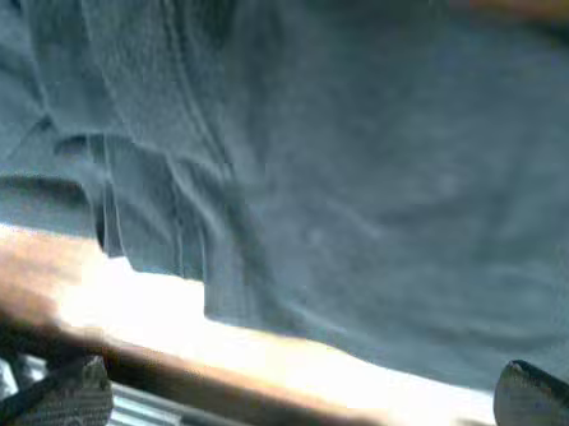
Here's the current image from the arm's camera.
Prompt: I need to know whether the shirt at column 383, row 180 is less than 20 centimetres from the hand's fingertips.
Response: yes

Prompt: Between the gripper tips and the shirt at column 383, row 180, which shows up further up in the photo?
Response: the shirt at column 383, row 180

